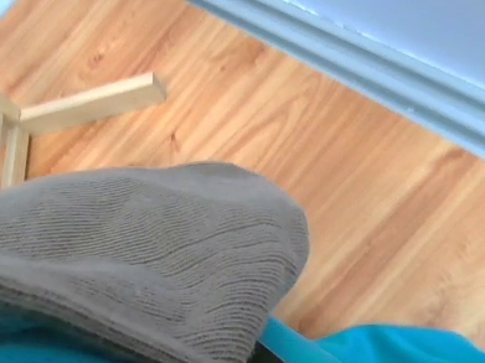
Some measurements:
Report fingertip-to-taupe sock at <108, 257> range. Roughly is fine. The straight-line distance between the gripper tips and the taupe sock at <108, 257> is 2 inches.
